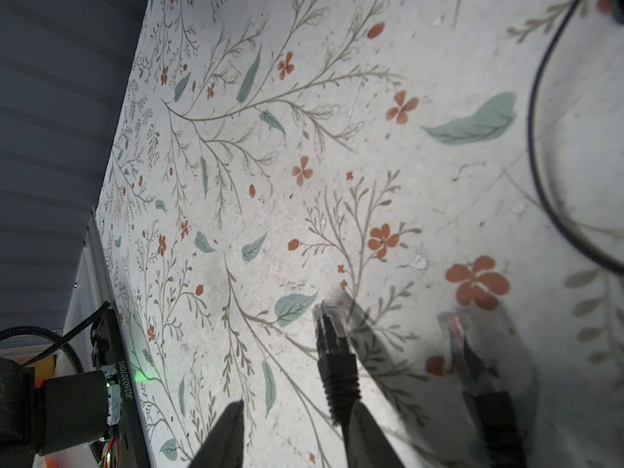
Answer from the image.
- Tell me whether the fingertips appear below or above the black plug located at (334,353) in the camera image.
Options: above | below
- below
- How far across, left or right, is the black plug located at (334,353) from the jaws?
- Right by 0.016m
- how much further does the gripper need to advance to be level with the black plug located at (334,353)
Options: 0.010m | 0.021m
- 0.021m
